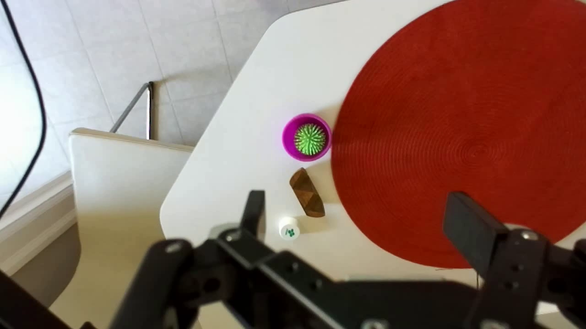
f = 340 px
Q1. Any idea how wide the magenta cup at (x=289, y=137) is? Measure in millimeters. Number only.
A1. 58

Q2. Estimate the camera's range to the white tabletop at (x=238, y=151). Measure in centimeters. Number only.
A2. 44.2

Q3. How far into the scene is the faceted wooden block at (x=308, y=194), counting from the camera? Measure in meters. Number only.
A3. 0.436

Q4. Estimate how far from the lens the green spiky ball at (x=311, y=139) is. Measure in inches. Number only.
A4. 15.6

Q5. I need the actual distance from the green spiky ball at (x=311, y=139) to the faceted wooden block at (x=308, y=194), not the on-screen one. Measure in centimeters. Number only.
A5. 7.9

